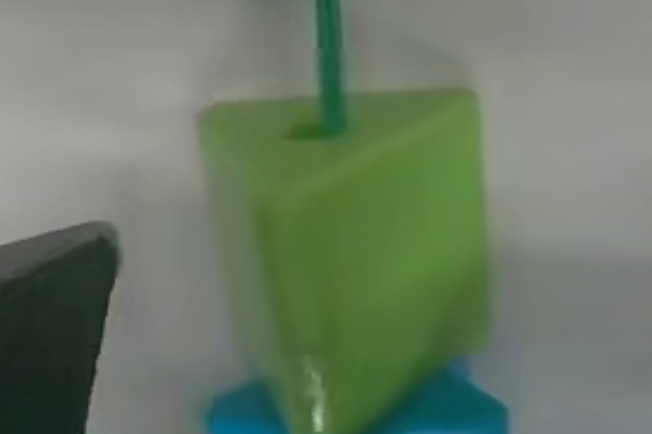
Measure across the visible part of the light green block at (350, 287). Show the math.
True size ~ 2.9 cm
Endpoints: (340, 138), (361, 432)
Size in the image = sqrt((361 - 340)**2 + (432 - 138)**2) = 295 px
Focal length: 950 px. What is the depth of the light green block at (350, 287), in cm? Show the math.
Depth = focal length * true size / size in the image = 950 * 2.9 / 295 = 9.3 cm
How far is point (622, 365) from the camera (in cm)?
11.1
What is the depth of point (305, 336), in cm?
8.8
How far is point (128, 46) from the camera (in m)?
0.106
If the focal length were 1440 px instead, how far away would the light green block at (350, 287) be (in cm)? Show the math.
Depth = focal length * true size / size in the image = 1440 * 2.9 / 295 = 14.2 cm
